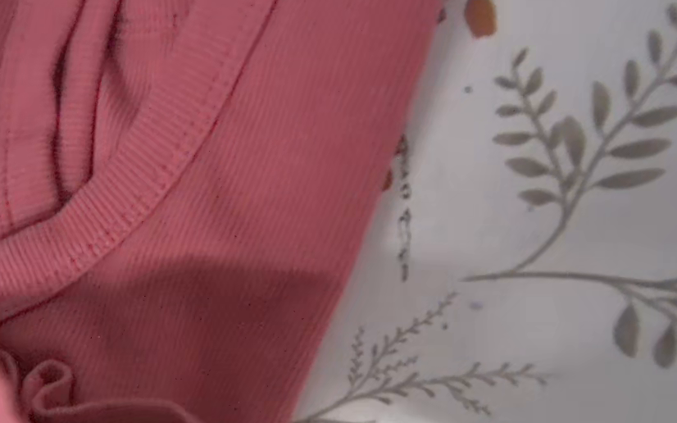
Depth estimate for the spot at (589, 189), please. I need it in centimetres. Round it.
14cm.

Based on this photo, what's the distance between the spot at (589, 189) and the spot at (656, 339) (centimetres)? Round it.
3cm.

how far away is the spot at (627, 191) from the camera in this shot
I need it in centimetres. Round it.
14cm.

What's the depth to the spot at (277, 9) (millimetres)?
140mm.

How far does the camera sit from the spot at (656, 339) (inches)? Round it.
5in.

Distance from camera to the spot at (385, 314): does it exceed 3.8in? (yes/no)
Yes.

